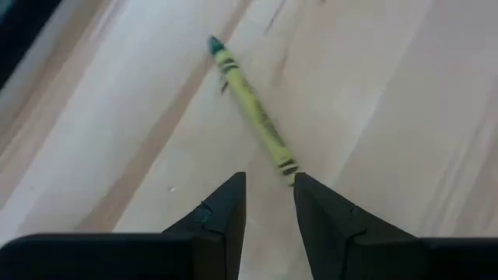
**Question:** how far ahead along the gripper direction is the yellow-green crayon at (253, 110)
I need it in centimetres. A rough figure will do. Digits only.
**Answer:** 3

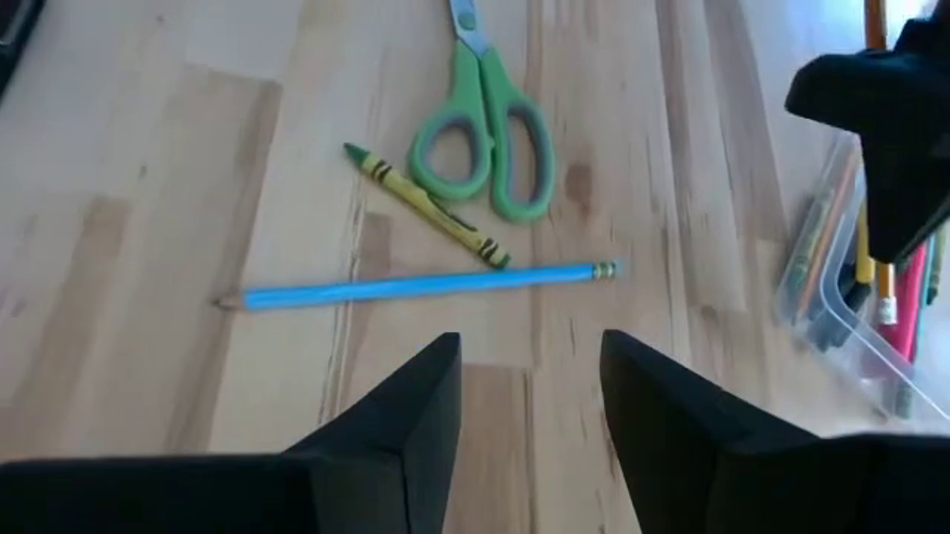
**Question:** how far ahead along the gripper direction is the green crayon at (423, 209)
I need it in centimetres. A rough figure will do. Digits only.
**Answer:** 12

